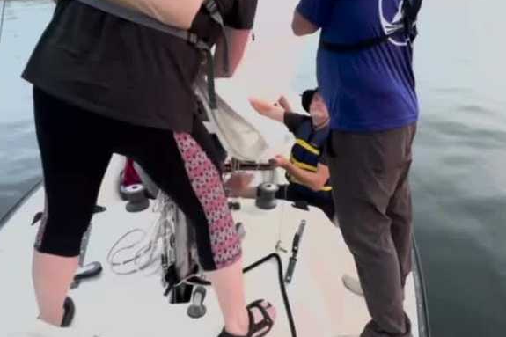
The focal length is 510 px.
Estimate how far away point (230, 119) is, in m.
1.704
